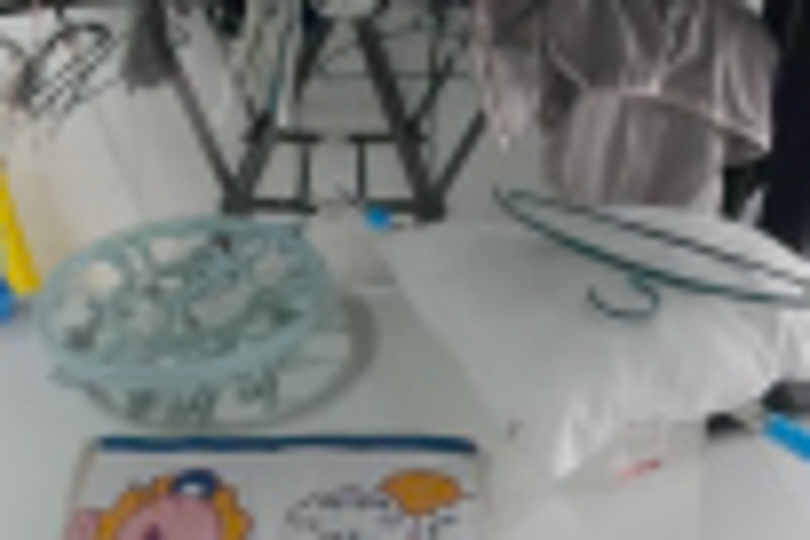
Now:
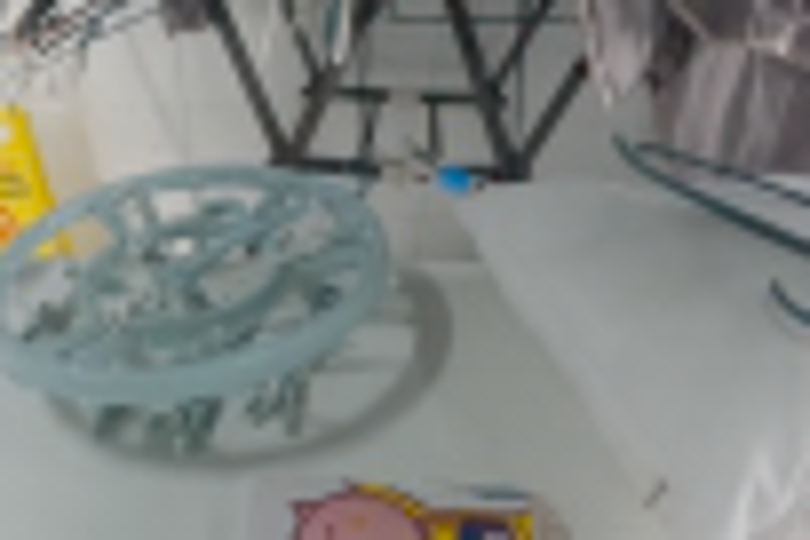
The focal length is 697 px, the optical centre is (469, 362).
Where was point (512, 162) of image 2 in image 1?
[426, 196]
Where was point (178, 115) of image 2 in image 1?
[133, 159]
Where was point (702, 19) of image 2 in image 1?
[582, 71]
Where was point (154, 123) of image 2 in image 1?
[111, 164]
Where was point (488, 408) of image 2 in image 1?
[404, 388]
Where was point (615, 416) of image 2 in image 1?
[484, 382]
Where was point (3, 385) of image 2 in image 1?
[49, 387]
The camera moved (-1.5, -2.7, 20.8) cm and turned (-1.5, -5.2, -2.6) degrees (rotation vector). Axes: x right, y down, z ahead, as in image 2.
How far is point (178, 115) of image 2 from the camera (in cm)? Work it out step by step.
Same point in image 1: (133, 159)
Lens distortion: too large to triangulate
Depth ≈ 156.9 cm
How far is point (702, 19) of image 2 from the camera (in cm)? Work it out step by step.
Same point in image 1: (582, 71)
Lens distortion: too large to triangulate
Depth ≈ 87.1 cm
